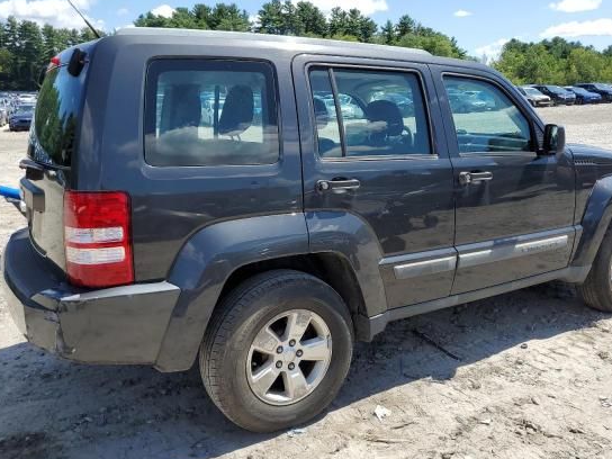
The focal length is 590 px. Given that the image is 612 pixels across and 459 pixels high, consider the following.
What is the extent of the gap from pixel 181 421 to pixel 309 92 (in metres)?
1.91

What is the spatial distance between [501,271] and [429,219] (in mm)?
802

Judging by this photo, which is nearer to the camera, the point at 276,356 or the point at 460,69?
the point at 276,356

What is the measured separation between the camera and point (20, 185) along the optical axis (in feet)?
11.6

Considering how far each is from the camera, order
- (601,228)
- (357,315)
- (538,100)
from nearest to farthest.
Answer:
(357,315) < (601,228) < (538,100)

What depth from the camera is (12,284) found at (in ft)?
9.88

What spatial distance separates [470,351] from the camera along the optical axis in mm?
4103

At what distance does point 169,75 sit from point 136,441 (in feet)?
6.07

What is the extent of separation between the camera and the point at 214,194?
276cm

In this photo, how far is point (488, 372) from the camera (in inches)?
150

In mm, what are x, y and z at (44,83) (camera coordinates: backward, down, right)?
(-3457, -848, -1521)

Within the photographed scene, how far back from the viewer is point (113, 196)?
2577mm

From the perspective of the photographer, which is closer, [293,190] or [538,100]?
[293,190]

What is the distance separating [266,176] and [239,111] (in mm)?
348

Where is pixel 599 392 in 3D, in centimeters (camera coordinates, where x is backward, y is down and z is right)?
(-353, 96, 174)

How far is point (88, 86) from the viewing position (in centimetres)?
264

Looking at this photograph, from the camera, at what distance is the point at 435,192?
3.49 meters

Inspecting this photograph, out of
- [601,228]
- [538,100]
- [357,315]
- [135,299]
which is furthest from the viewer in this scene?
[538,100]

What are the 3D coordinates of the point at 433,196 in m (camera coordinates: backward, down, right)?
(-3.48, -0.20, 0.75)

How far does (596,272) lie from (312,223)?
2.70 meters

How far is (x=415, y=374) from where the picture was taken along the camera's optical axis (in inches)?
149

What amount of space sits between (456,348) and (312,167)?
189 cm
